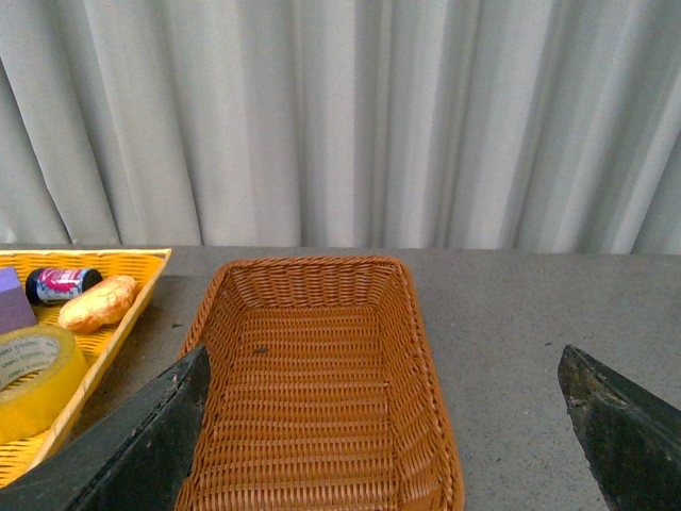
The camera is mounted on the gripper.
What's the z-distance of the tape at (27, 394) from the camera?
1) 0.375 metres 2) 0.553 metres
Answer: 1)
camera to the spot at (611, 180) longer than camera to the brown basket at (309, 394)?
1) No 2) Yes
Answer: 2)
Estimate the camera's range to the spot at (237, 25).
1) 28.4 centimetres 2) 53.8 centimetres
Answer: 2)
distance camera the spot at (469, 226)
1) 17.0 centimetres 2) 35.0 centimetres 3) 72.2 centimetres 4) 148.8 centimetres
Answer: 3)
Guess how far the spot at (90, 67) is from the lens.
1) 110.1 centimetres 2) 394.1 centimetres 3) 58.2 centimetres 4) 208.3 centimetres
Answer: 3)
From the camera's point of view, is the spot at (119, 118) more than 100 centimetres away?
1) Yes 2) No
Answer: 2)
